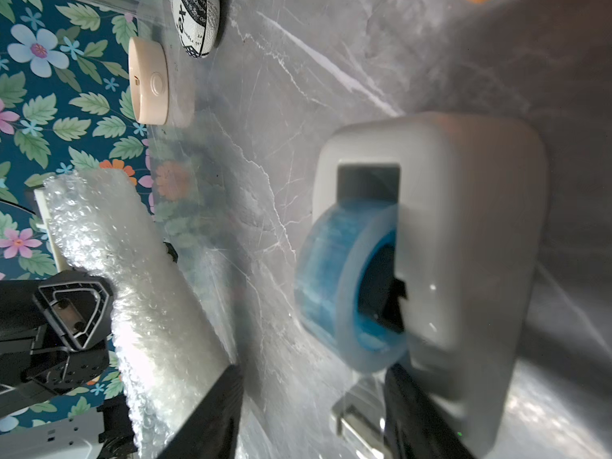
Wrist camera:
**Next, the distance between point <249, 157> and the blue tape roll @ <338, 282>.**
approximately 18.9cm

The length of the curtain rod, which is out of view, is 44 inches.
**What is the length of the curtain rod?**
The curtain rod is 44 inches long.

**Estimate the true distance between point <583, 29> and point <409, 202>.**
approximately 6.8cm

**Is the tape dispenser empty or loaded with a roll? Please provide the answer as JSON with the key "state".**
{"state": "loaded"}

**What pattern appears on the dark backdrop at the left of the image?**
Flowers and leaves

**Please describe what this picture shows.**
A light-coloured dispenser holding a roll of blue tape rests on a grey marbled surface, with a roll of bubble wrap, a black mechanical device and a floral-patterned backdrop to the left.

